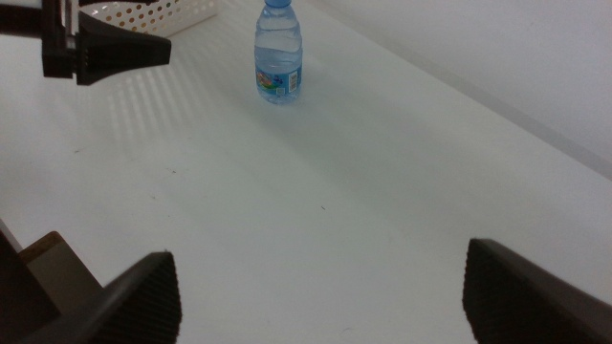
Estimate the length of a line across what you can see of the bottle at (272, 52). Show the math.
Actual span: about 6.1 cm
Edge pixels: (254, 52), (301, 52)
Apparent span = 301 - 254 = 47 px
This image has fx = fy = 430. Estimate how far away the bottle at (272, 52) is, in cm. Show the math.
Distance = focal length * actual span / apparent span = 430 * 6.1 / 47 = 55.8 cm
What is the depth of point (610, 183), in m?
0.579
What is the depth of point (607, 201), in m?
0.561
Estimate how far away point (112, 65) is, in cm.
33.1
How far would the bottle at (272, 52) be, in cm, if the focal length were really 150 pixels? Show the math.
Distance = focal length * actual span / apparent span = 150 * 6.1 / 47 = 19.5 cm
